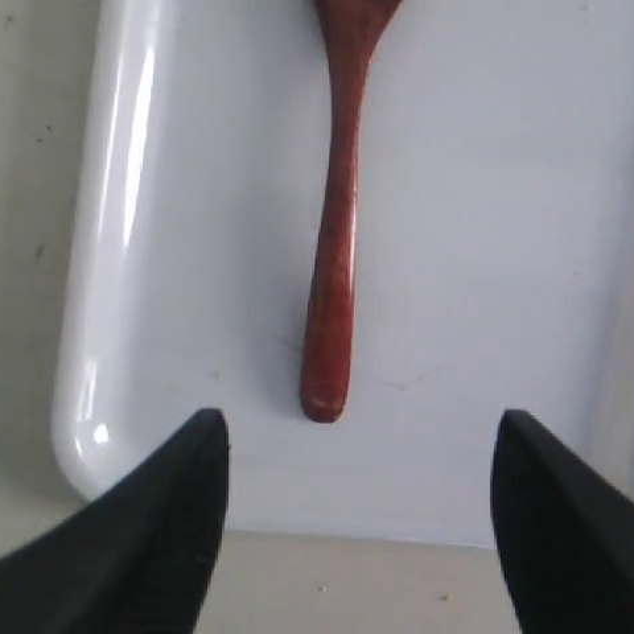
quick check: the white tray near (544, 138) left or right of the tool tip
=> right
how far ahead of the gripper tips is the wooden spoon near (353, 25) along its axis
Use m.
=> 0.118m
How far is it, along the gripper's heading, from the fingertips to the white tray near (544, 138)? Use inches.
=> 4.8in
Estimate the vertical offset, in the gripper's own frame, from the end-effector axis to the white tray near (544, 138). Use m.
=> up: 0.043m
